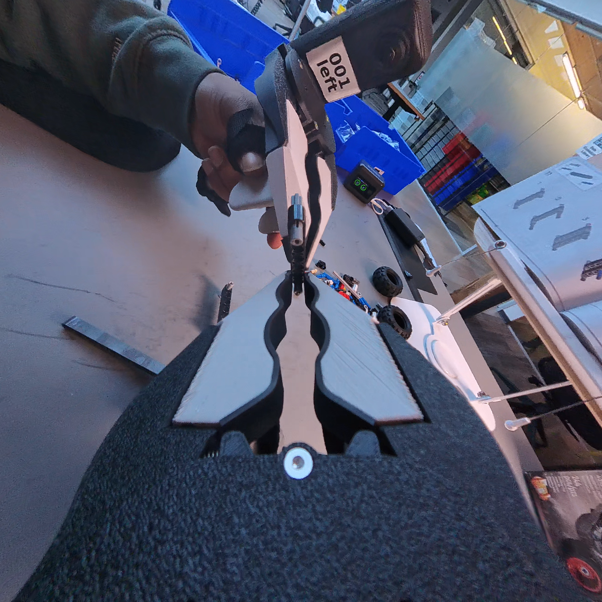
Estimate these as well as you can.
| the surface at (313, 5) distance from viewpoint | 187.3 centimetres. |
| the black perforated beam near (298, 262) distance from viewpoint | 12.4 centimetres. |
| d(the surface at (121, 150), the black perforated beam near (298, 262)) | 25.5 centimetres. |
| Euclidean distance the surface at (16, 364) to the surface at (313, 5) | 282.8 centimetres. |
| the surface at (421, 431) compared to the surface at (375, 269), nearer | The surface at (421, 431). |
